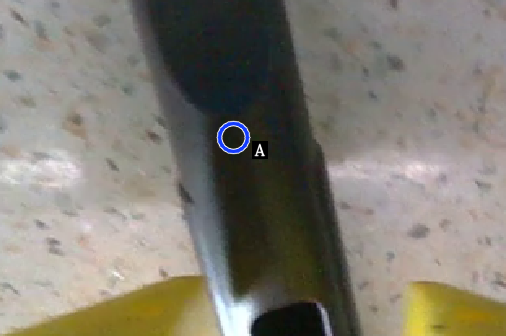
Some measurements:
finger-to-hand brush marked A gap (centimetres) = 3
